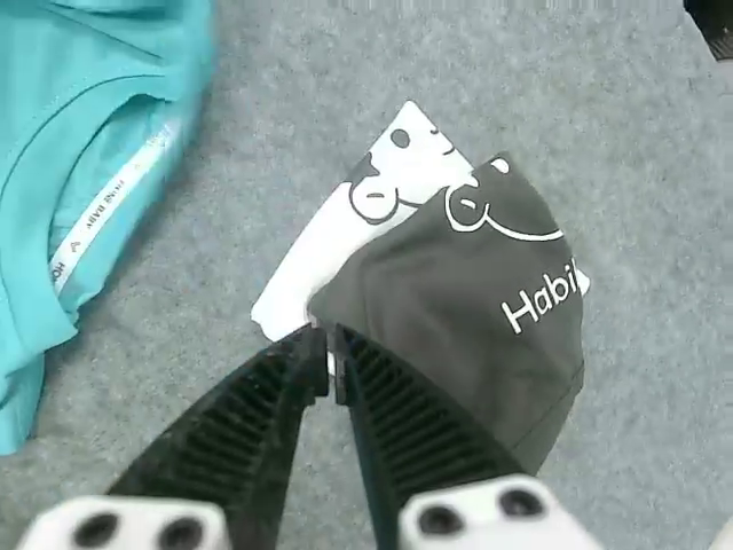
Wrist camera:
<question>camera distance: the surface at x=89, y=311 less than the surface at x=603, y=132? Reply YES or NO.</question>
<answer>YES</answer>
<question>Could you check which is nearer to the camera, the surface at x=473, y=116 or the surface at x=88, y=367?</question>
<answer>the surface at x=88, y=367</answer>
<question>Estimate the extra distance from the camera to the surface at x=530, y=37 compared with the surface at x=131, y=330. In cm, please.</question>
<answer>5.5 cm</answer>
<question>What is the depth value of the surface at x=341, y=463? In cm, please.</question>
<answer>30.6 cm</answer>
